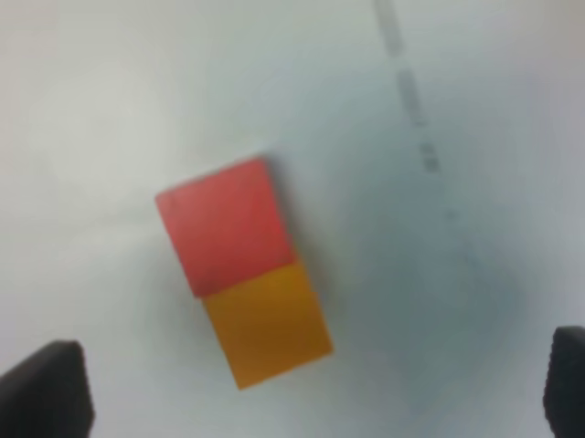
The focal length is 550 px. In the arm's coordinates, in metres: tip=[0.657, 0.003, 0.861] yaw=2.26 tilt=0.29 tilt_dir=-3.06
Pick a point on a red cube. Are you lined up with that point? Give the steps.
Red cube: at (228, 224)
Where the gripper would land: (265, 273)
Gap right in the picture ~ -0.012 m
Gap up in the picture ~ 0.018 m
Picture right, in the arm's axes = (cos(yaw), sin(yaw)) = (cos(2.26), sin(2.26)) = (-0.636, 0.772)
Picture up, in the arm's axes = (-sin(yaw), cos(yaw)) = (-0.772, -0.636)
Move = gap right * picture right + gap up * picture up = -0.012 * (-0.636, 0.772) + 0.018 * (-0.772, -0.636) = (-0.006, -0.021) m
New position = tip + move = (0.657, 0.003) + (-0.006, -0.021) = (0.651, -0.018) m
Distance to move = sqrt((-0.006)**2 + (-0.021)**2) = 0.022 m
Lined up (within 0.02 m)? 0.022 >= 0.02, so no
